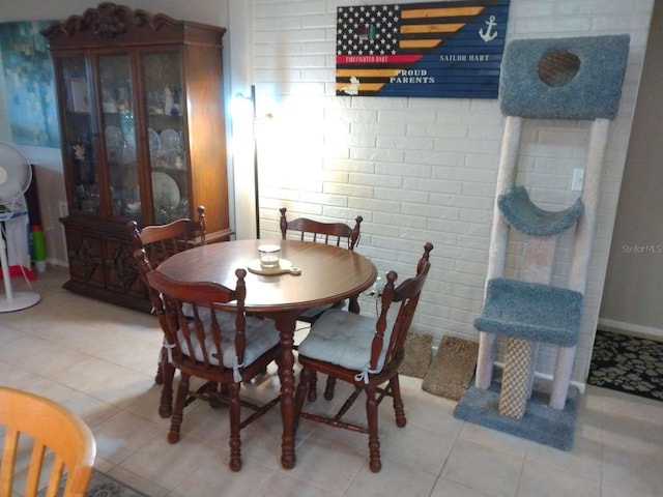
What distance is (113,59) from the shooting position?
3188 mm

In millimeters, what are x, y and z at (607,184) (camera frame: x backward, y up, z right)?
(-2330, 297, 1289)

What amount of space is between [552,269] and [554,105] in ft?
2.75

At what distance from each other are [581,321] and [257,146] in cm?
210

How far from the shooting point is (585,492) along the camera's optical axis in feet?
6.35

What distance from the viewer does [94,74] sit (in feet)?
10.6

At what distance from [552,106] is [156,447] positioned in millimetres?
2226

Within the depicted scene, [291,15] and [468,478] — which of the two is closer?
[468,478]

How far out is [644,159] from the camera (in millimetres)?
3037

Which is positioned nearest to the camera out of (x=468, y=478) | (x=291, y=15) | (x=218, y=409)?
(x=468, y=478)

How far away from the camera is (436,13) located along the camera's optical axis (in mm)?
2516

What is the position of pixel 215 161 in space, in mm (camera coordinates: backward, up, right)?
(-3227, 566, -747)

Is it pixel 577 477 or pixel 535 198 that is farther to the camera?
pixel 535 198

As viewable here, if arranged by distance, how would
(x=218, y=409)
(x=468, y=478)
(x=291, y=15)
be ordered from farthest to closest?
(x=291, y=15)
(x=218, y=409)
(x=468, y=478)

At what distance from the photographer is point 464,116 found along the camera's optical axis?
259cm

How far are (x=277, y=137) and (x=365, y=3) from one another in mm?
924

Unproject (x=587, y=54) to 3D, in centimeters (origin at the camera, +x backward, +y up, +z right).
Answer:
(-204, 79, 105)

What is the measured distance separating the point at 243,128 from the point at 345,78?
735 millimetres

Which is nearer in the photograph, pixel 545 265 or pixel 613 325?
pixel 545 265

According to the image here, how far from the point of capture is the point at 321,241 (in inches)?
124

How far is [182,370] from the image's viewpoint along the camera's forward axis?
2.05 metres

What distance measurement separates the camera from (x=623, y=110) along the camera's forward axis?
2.25 metres

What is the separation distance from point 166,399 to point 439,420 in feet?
4.22
